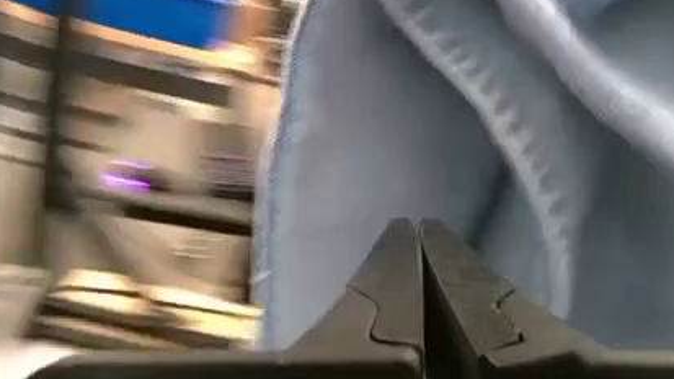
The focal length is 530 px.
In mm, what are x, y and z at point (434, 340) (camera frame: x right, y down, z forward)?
(15, 23, 83)

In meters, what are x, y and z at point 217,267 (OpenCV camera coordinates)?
(-0.198, 0.128, 0.904)

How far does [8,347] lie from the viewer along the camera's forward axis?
66.4cm

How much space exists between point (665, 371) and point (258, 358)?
0.088ft

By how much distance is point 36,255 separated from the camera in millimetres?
697

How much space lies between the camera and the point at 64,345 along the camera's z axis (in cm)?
68.6

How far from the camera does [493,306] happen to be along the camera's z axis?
0.07m

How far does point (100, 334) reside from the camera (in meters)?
0.71

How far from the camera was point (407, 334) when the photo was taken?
0.06 m

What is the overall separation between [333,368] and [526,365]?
2.8 centimetres

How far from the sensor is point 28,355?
661 millimetres

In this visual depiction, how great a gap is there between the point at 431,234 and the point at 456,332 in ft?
0.09

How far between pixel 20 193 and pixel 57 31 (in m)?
0.21

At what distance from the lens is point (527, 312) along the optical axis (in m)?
0.07

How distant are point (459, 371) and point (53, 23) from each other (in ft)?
2.18

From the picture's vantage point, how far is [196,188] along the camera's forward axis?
3.479 ft

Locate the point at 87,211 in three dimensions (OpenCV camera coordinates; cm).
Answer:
(-31.1, 2.6, 67.4)
